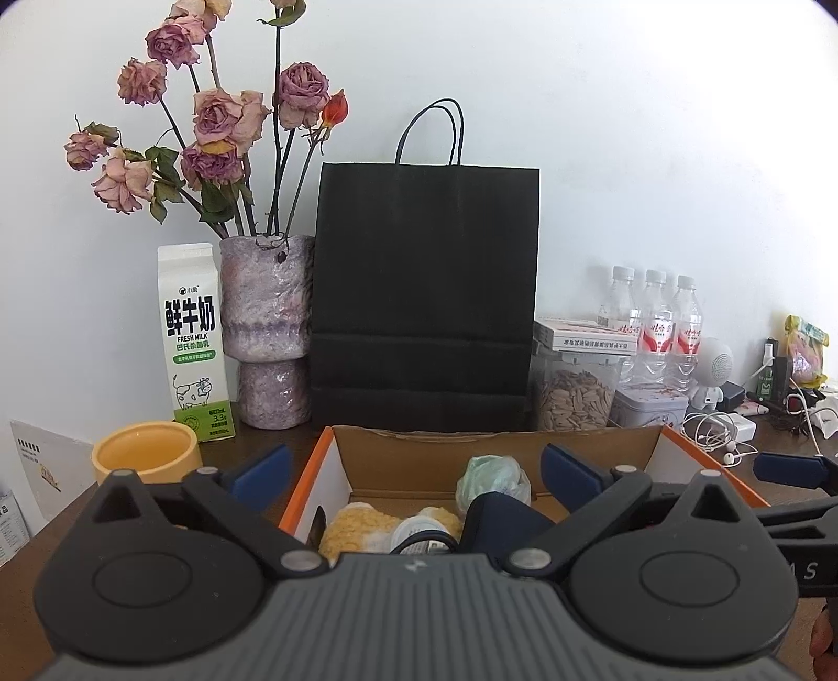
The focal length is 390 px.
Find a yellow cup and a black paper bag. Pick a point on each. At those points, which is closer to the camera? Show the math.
Yellow cup: at (147, 451), depth: about 27.5 cm
Black paper bag: at (425, 294), depth: about 43.3 cm
Depths: 27.5 < 43.3
Closer: yellow cup
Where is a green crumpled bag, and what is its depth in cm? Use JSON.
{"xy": [493, 474], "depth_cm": 28.6}
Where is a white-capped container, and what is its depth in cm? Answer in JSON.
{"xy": [418, 526], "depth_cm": 19.9}
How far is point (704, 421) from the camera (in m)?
0.463
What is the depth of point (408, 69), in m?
0.469
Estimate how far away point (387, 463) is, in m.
0.334
